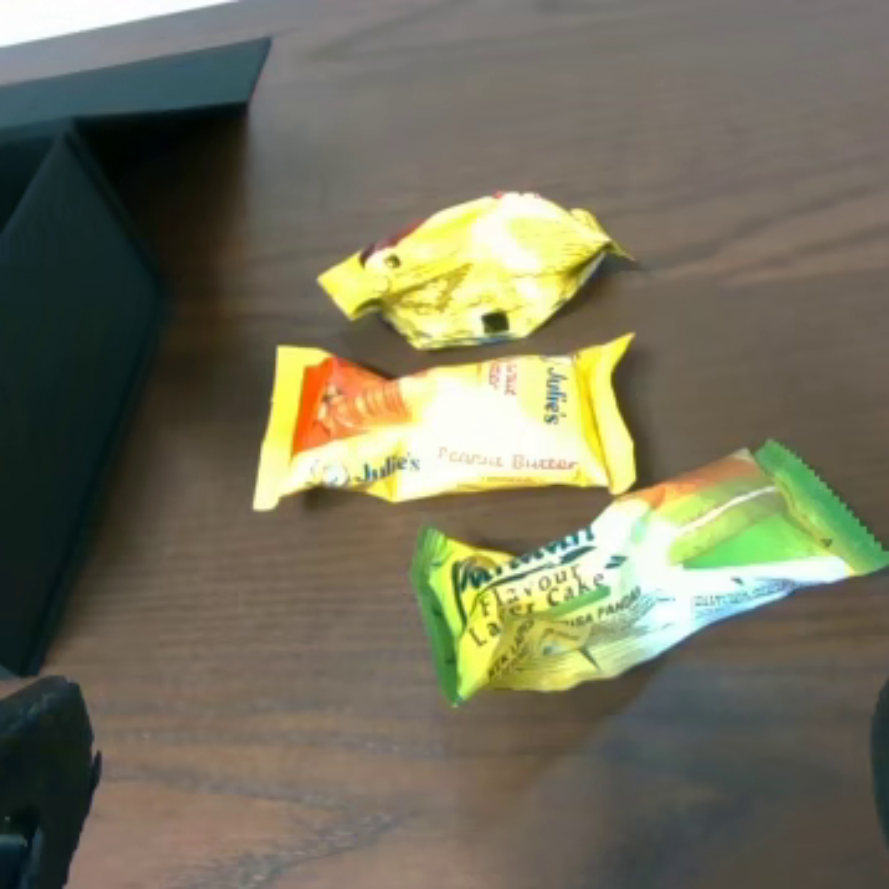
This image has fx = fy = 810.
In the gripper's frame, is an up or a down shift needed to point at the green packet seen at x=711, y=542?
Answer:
down
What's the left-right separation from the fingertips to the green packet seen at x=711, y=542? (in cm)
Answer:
6 cm to the right
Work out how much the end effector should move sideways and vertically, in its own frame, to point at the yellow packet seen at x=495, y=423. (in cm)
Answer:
1 cm to the right and 3 cm down
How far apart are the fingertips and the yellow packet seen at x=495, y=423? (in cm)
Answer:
16 cm
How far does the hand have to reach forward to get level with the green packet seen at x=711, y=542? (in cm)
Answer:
11 cm
